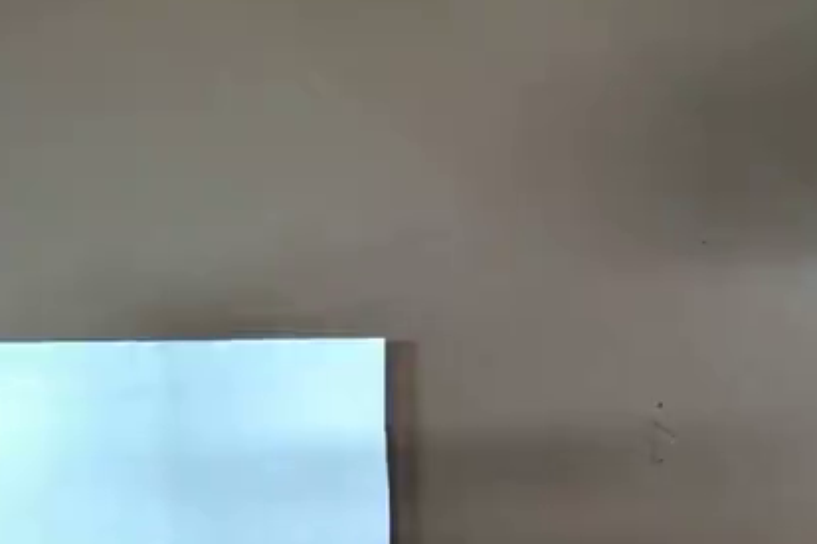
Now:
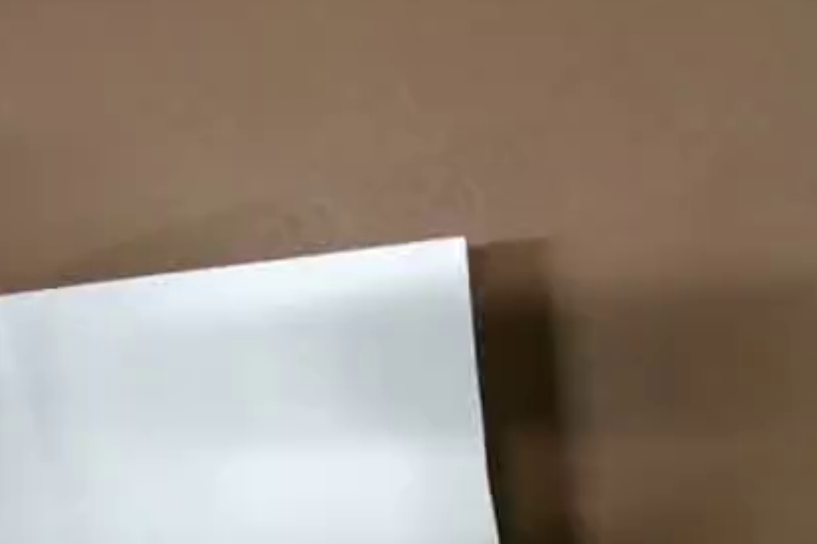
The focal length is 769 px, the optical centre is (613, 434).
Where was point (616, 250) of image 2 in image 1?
[433, 344]
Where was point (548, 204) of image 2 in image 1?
[410, 325]
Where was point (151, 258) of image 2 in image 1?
[235, 329]
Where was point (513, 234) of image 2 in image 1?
[395, 335]
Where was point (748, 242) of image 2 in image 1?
[480, 346]
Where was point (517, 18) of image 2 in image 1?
[403, 258]
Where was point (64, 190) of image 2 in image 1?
[196, 296]
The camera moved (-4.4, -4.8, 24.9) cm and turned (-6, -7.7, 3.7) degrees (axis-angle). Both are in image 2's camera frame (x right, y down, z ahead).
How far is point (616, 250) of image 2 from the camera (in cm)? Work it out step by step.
In image 1: (433, 344)
Lens distortion: small
Without the rotation = (433, 344) rotated by (6, 7.7, -3.7) degrees = (529, 273)
Parallax in x = 529 - 616 = -87 px
Pixels from centre = 529 - 613 = -84 px
Depth = (focal length × move right - pixels from centre × move ahead) / parallax = (769 × (-4.4) - (-84) × 24.9) / (-87) = (-3383.6 - (-2091.6)) / (-87) = -1292 / (-87) = 14.9 cm
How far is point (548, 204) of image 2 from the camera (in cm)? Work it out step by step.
In image 1: (410, 325)
Lens distortion: small
Without the rotation = (410, 325) rotated by (6, 7.7, -3.7) degrees = (505, 255)
Parallax in y = 255 - 204 = 51 px
Pixels from centre = 255 - 434 = -179 px
Depth = (focal length × move down - pixels from centre × move ahead) / parallax = (769 × (-4.8) - (-179) × 24.9) / 51 = (-3691.2 - (-4457.1)) / 51 = 765.9 / 51 = 15.0 cm
